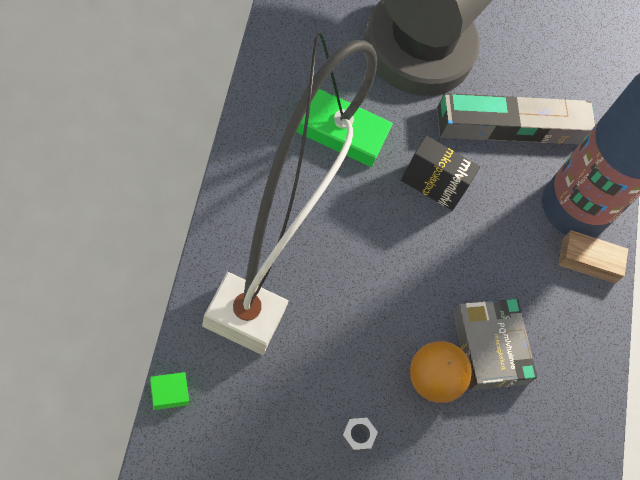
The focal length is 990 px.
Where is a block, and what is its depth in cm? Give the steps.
Location: (593, 257)
Opposite edges: (561, 246), (625, 267)
Size in pixels = √((625 − 561)² + (267 − 246)²) = 67 px
Physical size ≈ 7.6 cm
Depth = focal length × physical size ÷ size in pixels = 990 × 7.6 ÷ 67 = 112.3 cm
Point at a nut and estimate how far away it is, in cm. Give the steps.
Location: (363, 426)
Opposite edges: (352, 452), (365, 418)
Size in pixels = √((365 − 352)² + (452 − 418)²) = 36 px
Physical size ≈ 3.7 cm
Depth = focal length × physical size ÷ size in pixels = 990 × 3.7 ÷ 36 = 101.8 cm
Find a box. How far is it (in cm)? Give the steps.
Location: (495, 343)
Opposite edges: (486, 302), (503, 386)
Size in pixels = √((503 − 486)² + (386 − 302)²) = 86 px
Physical size ≈ 9.3 cm
Depth = focal length × physical size ÷ size in pixels = 990 × 9.3 ÷ 86 = 107.1 cm
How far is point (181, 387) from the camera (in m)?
1.01
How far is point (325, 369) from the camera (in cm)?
106.1
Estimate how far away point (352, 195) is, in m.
1.15
